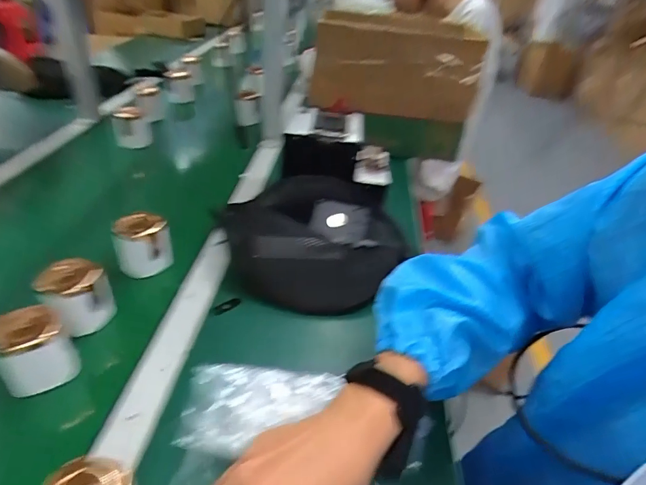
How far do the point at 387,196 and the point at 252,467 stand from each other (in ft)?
1.513

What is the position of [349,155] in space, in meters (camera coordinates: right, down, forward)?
(0.041, -0.138, 0.655)

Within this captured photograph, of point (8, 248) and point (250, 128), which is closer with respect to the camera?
point (8, 248)

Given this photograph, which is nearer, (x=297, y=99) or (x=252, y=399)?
(x=252, y=399)

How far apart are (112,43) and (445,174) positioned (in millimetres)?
1728

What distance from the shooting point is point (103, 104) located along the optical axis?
102.4 cm

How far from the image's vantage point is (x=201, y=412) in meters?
0.375

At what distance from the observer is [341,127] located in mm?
726

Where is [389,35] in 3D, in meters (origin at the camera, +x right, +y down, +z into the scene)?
(0.123, -0.386, 0.773)

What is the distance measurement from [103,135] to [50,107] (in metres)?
0.415

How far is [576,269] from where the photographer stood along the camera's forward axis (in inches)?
13.02

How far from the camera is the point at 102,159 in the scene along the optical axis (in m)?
0.908

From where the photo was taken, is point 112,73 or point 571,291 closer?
point 571,291

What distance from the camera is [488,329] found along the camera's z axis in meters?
0.364

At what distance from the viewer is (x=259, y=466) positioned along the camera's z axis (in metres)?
0.297

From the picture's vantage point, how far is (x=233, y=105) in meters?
1.022

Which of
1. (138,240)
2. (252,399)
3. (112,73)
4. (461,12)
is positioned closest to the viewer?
(252,399)

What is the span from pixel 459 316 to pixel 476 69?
2.081ft

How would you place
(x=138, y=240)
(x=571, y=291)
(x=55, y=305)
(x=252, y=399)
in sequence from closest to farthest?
1. (x=571, y=291)
2. (x=252, y=399)
3. (x=55, y=305)
4. (x=138, y=240)

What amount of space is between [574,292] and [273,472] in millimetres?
275

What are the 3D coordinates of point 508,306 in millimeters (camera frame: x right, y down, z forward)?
(158, 55, 358)

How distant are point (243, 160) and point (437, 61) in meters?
0.553

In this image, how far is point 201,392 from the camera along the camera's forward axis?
377 mm
